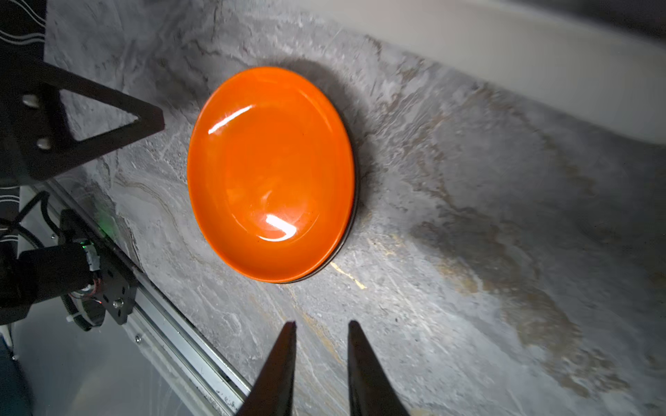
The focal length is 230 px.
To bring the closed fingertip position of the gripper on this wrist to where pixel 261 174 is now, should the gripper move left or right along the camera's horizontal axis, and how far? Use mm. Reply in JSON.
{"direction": "left", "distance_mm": 50}

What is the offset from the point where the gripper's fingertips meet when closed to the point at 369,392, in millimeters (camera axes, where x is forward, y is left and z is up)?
(-34, -13, 4)

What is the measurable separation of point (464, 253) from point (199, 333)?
0.276 m

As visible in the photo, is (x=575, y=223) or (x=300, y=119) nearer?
(x=575, y=223)

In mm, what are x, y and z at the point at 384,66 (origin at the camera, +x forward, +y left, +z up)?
(156, -42, 85)

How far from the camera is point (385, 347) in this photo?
170 millimetres

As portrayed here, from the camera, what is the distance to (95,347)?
0.364 meters

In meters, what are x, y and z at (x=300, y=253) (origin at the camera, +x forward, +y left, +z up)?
(0.181, 0.016, -0.038)

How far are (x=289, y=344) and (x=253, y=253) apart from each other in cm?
13.0

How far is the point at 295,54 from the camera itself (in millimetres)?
184

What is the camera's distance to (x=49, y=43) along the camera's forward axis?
0.366m

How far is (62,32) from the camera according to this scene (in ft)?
1.128

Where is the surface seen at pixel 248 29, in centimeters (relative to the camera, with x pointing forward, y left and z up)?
(20.1, 6.3, 13.9)

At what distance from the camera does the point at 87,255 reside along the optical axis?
1.036 feet

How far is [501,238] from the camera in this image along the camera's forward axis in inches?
5.30

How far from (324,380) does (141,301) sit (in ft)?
0.856

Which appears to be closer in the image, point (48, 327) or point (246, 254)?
point (246, 254)

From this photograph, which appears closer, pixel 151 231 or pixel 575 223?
pixel 575 223

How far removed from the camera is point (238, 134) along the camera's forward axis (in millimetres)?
202

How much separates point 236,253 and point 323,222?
84mm

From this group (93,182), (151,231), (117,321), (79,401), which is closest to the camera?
(151,231)

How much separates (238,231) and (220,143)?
0.074 meters

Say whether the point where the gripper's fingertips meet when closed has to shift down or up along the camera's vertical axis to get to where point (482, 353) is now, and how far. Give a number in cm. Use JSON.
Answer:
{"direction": "down", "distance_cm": 3.7}

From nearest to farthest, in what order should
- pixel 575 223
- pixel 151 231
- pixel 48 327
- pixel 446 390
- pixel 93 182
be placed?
pixel 575 223
pixel 446 390
pixel 151 231
pixel 93 182
pixel 48 327

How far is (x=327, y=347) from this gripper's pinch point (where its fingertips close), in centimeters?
11.4

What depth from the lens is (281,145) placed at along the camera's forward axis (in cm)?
18.9

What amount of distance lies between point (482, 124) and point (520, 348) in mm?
123
